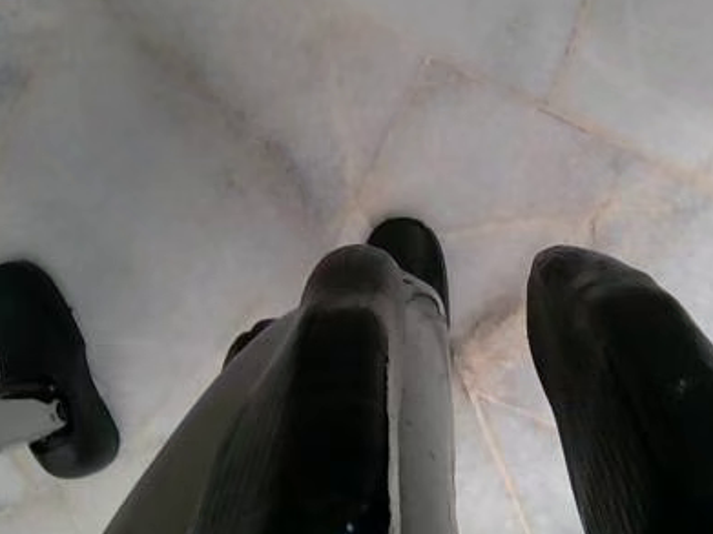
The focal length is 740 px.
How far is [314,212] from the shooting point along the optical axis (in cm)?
63.9

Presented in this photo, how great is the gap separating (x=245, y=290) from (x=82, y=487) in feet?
0.748

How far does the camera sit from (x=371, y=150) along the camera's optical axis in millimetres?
631

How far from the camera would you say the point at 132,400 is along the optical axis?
66.5cm

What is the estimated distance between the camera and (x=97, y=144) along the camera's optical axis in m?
0.654

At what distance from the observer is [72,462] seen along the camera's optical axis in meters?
0.647

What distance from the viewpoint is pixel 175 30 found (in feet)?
2.106

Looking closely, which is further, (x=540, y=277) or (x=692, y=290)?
(x=692, y=290)

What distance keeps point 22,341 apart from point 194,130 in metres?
0.229

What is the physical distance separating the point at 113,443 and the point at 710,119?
585 mm

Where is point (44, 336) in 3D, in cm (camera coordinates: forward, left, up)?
(64.1, 26.4, -5.8)

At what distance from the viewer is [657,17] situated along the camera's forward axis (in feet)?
1.965

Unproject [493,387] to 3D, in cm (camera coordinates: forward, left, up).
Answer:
(63.0, -11.7, -10.2)

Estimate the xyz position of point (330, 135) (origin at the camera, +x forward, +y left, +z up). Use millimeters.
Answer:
(634, 22, 114)

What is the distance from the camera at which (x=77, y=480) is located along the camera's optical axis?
0.674 meters

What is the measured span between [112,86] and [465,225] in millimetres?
334

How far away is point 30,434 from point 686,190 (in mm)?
558

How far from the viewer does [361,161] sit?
2.074ft

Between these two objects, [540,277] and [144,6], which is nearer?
[540,277]

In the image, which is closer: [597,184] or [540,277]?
[540,277]

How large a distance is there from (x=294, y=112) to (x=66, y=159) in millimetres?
208
